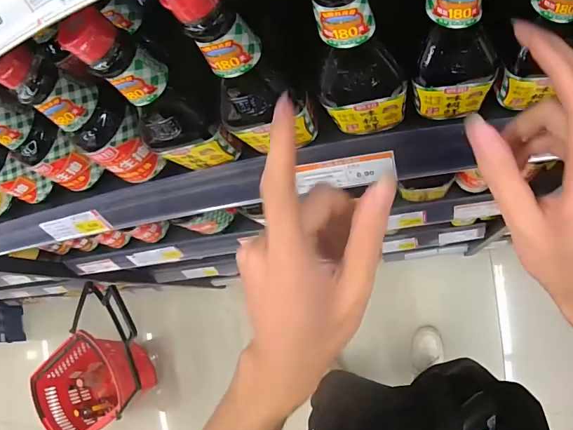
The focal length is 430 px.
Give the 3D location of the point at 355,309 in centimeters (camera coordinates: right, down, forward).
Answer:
(4.1, 5.6, 24.9)

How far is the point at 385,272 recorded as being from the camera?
131.1cm

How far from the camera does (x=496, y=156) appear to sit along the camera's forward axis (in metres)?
0.211

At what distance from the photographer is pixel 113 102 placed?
0.331 metres

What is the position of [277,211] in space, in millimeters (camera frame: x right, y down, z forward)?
(-5, -2, 224)

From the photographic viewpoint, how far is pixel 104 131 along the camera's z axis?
1.105 ft

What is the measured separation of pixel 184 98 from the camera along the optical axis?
0.308 m

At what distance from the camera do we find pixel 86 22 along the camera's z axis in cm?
21.0

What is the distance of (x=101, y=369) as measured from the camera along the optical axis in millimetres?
1451

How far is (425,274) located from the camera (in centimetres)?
126.3

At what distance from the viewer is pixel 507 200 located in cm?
21.3

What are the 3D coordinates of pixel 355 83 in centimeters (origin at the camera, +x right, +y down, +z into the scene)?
(4.6, -9.2, 28.6)
